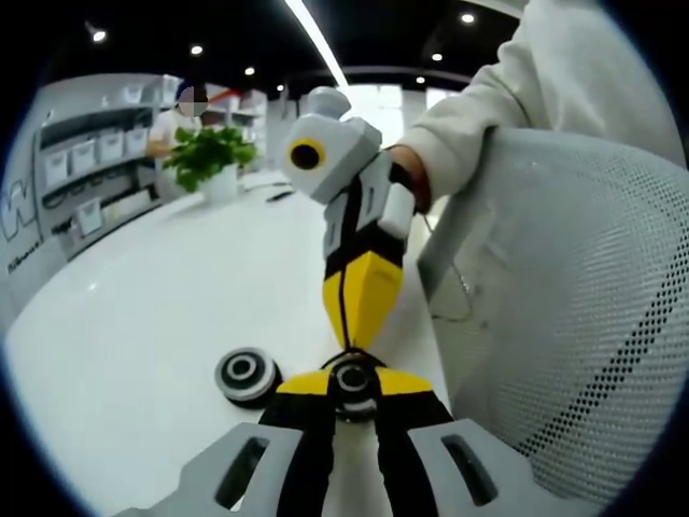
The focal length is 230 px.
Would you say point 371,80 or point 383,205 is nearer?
point 383,205

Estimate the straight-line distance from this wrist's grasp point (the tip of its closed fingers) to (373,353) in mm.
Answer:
47

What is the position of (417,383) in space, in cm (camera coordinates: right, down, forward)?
(2.9, 5.1, 8.6)

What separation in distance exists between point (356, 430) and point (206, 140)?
82.2 centimetres

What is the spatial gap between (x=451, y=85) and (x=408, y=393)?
557.9 centimetres

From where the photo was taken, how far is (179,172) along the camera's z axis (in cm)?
57.1

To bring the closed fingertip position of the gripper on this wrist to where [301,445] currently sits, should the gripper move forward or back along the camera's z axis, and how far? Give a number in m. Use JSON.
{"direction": "back", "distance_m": 0.067}

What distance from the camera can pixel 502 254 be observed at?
0.550ft

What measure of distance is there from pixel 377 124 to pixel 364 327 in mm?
4944

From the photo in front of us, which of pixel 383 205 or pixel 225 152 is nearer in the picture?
pixel 383 205

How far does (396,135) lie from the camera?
13.520ft

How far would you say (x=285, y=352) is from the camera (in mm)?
161

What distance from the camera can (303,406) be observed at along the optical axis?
71mm

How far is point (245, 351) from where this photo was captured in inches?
5.42

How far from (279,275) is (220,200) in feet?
2.027

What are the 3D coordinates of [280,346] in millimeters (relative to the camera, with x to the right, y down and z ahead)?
(-54, 64, 166)

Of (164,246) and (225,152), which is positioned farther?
(225,152)

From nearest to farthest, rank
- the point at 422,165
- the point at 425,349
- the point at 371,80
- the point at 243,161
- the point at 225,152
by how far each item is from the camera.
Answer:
the point at 425,349 < the point at 422,165 < the point at 225,152 < the point at 243,161 < the point at 371,80

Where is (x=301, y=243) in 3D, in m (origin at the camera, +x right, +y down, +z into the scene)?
(-0.071, -0.031, 0.336)

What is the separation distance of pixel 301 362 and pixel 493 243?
0.191 metres

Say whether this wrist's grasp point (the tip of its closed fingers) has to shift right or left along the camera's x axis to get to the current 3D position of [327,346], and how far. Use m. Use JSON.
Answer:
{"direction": "left", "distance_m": 0.020}

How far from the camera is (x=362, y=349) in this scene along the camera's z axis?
0.112 m

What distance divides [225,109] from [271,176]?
2404 mm

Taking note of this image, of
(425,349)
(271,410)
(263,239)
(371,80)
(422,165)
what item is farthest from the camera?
(371,80)

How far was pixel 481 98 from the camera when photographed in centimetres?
18.8

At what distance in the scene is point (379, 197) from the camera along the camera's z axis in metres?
0.136

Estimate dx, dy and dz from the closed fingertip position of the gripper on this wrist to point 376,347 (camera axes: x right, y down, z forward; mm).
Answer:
(16, 4, 50)
